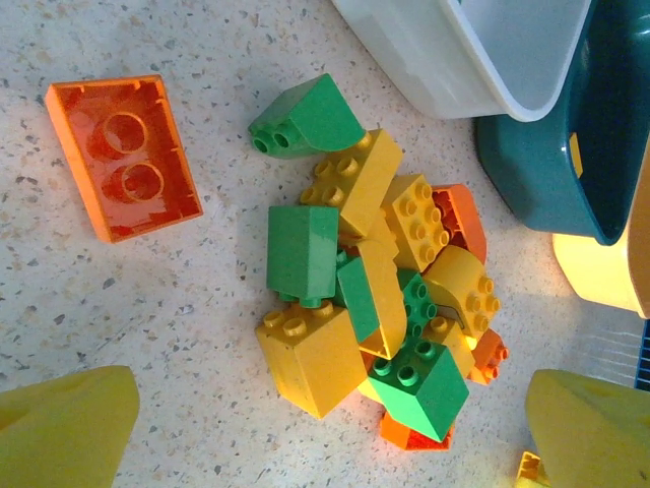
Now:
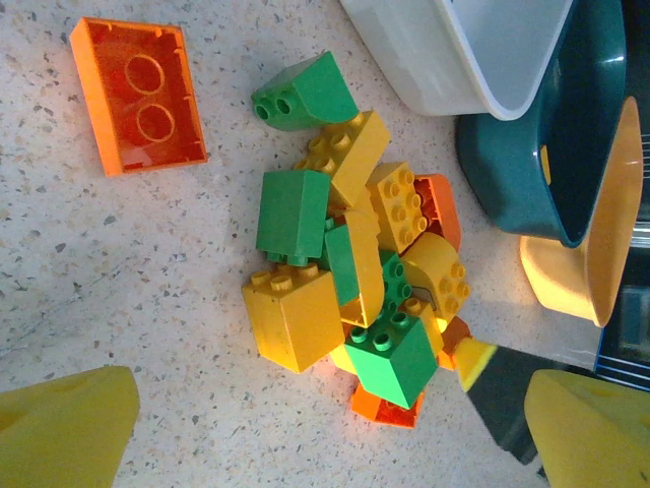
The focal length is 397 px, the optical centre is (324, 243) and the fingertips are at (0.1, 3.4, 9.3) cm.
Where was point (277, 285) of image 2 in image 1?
[290, 331]
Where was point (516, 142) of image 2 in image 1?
[542, 138]
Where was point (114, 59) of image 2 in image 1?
[91, 121]
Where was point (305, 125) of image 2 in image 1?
[308, 153]
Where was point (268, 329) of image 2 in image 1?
[285, 374]
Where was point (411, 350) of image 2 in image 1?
[439, 382]
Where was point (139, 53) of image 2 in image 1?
[118, 110]
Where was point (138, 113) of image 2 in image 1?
[123, 174]
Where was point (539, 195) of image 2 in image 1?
[571, 195]
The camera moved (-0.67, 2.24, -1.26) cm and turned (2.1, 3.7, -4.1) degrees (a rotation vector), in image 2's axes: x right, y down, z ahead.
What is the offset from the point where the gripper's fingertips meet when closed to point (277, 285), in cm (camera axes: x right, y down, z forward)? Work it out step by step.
Match in image 1: (290, 331)
Lens distortion: small
Without the rotation = (290, 331) rotated by (-2.1, -3.7, 4.1) degrees = (257, 344)
Parallax in y = 344 - 285 = 59 px
Pixels from centre = 344 - 243 = 101 px
Depth = (focal length * move down - pixels from centre * move ahead) / parallax = (397 * 2.24 - 101 * (-1.26)) / 59 = (889.28 - (-127.26)) / 59 = 1016.54 / 59 = 17.2 cm
Right of the camera = (x - centre x) * depth / focal length = (277 - 324) * 17.2 / 397 = -2.0 cm
Down from the camera = (y - centre y) * depth / focal length = (285 - 243) * 17.2 / 397 = 1.8 cm
From the fingertips = (right, down, depth) - fingertips = (-2.0, 1.8, 17.2) - (0.1, 3.4, 9.3) = (-2.1, -1.6, 7.9) cm
If I closed now, would that point be between the fingertips? no
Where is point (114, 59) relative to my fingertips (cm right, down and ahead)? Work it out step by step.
Match in image 1: (91, 121)
Lens distortion: small
Without the rotation = (91, 121) rotated by (-2.1, -3.7, 4.1) degrees = (67, 115)
Parallax in y = 115 - 59 = 56 px
Pixels from centre = 115 - 243 = -128 px
Depth = (focal length * move down - pixels from centre * move ahead) / parallax = (397 * 2.24 - (-128) * (-1.26)) / 56 = (889.28 - 161.28) / 56 = 728 / 56 = 13.0 cm
Right of the camera = (x - centre x) * depth / focal length = (114 - 324) * 13.0 / 397 = -6.9 cm
Down from the camera = (y - centre y) * depth / focal length = (59 - 243) * 13.0 / 397 = -6.0 cm
From the fingertips = (right, down, depth) - fingertips = (-6.9, -6.0, 13.0) - (0.1, 3.4, 9.3) = (-7.0, -9.4, 3.7) cm
If I closed now, would that point be between the fingertips? no
